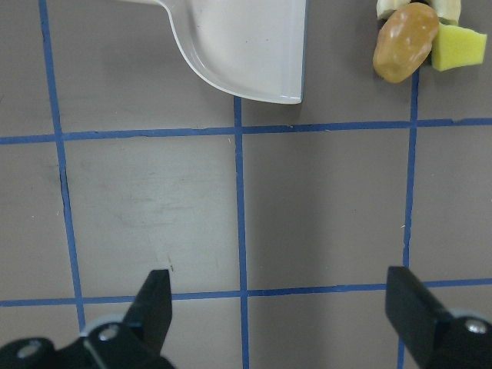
(1) Packing a shelf left to right in the order shown in the photo, does the dustpan go in after or before the sponge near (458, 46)?
Solution: Before
(2) If the gripper's shell got scuffed by the sponge, which side, right or left in the camera's view, would the scuff least likely be on?
Solution: Left
